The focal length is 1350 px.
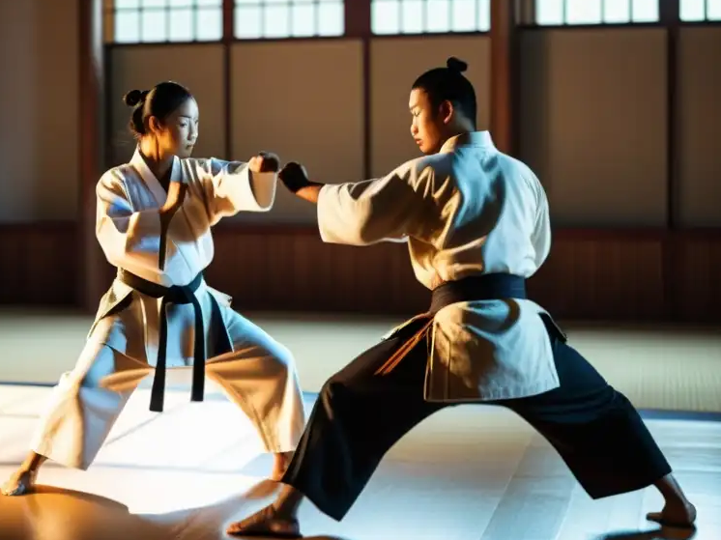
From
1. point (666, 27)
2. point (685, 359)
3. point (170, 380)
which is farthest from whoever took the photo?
point (666, 27)

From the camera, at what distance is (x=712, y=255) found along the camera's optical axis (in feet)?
24.0

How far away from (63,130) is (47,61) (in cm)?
43

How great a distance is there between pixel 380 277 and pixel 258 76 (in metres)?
1.39

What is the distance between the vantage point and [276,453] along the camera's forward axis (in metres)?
3.88

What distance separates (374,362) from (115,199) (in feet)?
3.02

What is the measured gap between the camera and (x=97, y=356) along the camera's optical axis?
3632 mm

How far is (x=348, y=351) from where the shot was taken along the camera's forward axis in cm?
644

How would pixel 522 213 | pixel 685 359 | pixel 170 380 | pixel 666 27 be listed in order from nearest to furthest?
1. pixel 522 213
2. pixel 170 380
3. pixel 685 359
4. pixel 666 27

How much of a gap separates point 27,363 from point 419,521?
3104 mm

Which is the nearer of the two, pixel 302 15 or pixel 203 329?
pixel 203 329

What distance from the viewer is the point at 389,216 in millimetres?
3170

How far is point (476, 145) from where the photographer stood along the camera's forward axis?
10.7 feet

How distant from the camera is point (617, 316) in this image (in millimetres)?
7468

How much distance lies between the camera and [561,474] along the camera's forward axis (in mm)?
3966

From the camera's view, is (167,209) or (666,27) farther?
(666,27)

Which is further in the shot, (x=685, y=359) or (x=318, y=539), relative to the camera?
(x=685, y=359)

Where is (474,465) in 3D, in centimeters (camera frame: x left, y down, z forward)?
(-34, 59, 410)

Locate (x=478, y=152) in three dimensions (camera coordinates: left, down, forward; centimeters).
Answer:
(-28, -28, 324)

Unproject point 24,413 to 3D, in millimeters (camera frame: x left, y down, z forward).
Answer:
(1230, 528, 4915)

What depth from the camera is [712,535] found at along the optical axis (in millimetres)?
3340

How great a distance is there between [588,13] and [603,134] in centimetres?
68

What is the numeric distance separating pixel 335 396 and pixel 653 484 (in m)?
0.89
